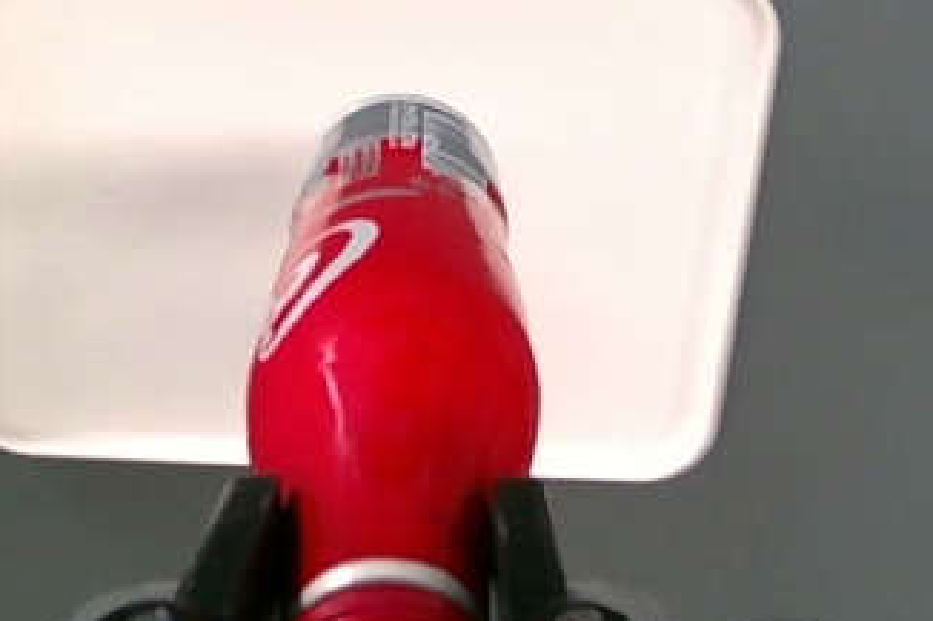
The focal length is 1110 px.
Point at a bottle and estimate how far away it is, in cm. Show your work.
Position in the image: (393, 373)
Edges: (259, 470), (528, 470)
Size in pixels = 528 - 259 = 269 px
Physical size: about 4.4 cm
Distance from the camera = focal length * physical size / size in pixels = 1110 * 4.4 / 269 = 18.2 cm
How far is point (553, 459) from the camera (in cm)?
58.1
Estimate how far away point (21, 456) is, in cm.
55.9
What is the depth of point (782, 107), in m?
0.542
